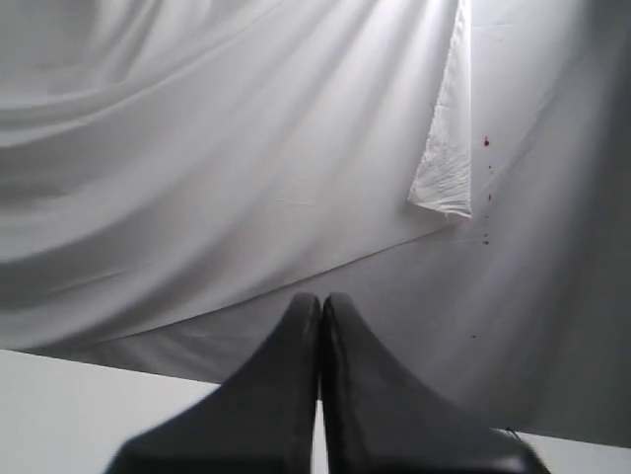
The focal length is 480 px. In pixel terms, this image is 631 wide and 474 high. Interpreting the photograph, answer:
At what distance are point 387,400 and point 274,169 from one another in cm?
118.0

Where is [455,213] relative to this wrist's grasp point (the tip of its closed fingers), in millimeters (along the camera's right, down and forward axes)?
(328, -41, 1028)

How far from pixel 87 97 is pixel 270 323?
76.9 cm

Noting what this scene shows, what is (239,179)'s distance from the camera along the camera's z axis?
125.7 centimetres

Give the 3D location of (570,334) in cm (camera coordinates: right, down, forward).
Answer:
(60.7, 27.8, 116.6)

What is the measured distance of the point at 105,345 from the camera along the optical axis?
4.783ft

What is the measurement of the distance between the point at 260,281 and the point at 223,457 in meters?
1.276

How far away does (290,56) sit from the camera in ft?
3.826

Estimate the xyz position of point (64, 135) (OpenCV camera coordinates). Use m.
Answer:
(-0.669, -0.217, 1.310)

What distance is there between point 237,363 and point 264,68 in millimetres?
813

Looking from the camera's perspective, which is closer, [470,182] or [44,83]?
[470,182]

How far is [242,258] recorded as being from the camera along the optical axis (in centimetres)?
130.6

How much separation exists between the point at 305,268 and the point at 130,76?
0.663 metres

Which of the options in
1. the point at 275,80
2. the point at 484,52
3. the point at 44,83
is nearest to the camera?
the point at 484,52

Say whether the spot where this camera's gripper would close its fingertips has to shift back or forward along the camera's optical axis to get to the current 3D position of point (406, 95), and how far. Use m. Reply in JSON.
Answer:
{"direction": "forward", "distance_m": 1.003}

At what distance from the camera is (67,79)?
4.249ft

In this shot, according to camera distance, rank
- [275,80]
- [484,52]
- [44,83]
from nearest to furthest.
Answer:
[484,52]
[275,80]
[44,83]

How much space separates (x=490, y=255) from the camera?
46.42 inches

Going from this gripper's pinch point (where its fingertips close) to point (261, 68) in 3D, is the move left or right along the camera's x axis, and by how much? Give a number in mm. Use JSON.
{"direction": "left", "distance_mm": 131}

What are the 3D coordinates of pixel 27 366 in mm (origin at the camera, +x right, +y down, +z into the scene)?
(-519, 270, 884)

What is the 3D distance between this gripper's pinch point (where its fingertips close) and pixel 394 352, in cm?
121.9

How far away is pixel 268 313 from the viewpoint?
4.374 ft

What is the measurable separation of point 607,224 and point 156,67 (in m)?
1.137

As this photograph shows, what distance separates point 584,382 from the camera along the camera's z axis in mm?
1177

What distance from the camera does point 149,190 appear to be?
4.287 feet

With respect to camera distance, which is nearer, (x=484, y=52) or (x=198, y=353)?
(x=484, y=52)

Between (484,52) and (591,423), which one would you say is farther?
(591,423)
